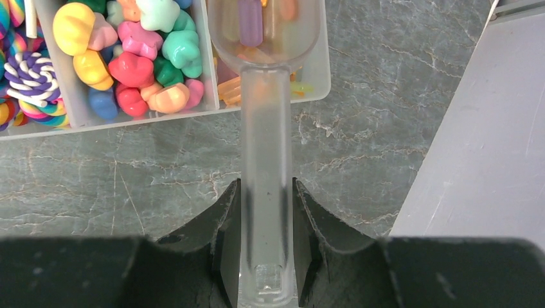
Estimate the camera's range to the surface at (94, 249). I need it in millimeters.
Its depth is about 33 millimeters.

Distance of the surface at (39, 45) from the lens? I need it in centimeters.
Close to 14.5 centimeters.

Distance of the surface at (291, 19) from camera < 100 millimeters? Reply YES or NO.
NO

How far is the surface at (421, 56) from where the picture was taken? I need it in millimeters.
272 millimeters or so.

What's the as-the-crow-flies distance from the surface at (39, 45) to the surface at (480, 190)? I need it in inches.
About 15.1 inches.

